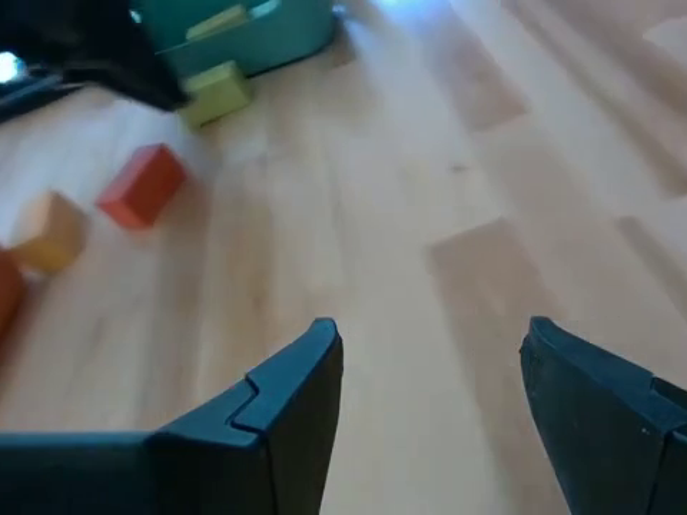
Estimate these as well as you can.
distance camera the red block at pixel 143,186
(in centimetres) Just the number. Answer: 34
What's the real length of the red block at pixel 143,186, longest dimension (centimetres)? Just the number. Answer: 7
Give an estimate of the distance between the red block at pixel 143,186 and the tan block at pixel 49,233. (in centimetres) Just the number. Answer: 7
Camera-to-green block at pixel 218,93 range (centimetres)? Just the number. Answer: 40
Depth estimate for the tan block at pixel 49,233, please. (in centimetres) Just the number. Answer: 33
